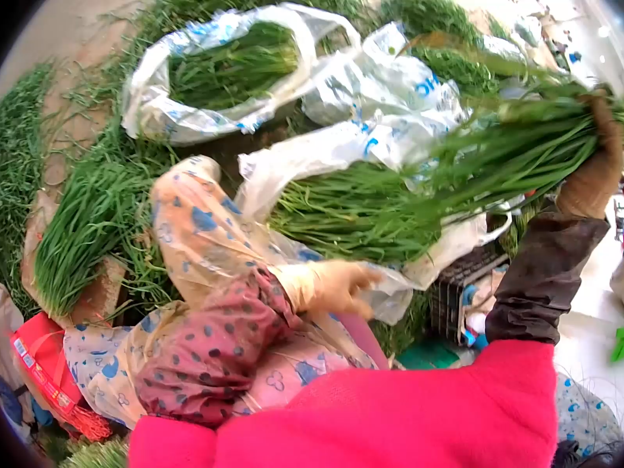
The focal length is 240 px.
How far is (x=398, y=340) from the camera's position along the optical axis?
1.005m

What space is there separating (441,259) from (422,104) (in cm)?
41.8

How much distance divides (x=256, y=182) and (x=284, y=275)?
0.163m

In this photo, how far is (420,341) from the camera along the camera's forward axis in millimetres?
1027

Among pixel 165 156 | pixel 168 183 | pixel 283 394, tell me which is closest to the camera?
pixel 283 394

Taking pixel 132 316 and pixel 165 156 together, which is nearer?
pixel 132 316

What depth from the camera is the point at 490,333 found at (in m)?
0.228

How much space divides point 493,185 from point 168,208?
0.392 meters

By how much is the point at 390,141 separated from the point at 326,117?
0.289 meters

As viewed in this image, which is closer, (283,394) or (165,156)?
(283,394)

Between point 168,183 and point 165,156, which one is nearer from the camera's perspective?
point 168,183

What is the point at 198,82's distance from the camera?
0.531 meters

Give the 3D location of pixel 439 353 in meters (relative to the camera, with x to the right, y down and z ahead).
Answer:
(0.581, 0.551, 0.882)

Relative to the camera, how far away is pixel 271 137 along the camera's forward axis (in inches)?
31.63

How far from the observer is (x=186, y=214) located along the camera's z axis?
0.971 feet

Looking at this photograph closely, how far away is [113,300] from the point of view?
412 millimetres

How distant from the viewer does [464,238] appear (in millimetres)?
464

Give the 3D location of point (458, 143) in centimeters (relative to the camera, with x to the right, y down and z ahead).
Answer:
(15.4, -9.7, 20.6)

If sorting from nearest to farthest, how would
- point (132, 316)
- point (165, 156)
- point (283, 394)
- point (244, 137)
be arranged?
point (283, 394) < point (132, 316) < point (165, 156) < point (244, 137)

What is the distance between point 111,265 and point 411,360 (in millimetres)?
1205

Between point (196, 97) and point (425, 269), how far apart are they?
795 mm

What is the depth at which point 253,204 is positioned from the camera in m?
0.364

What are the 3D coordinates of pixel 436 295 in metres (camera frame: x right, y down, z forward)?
(0.556, 0.276, 0.942)
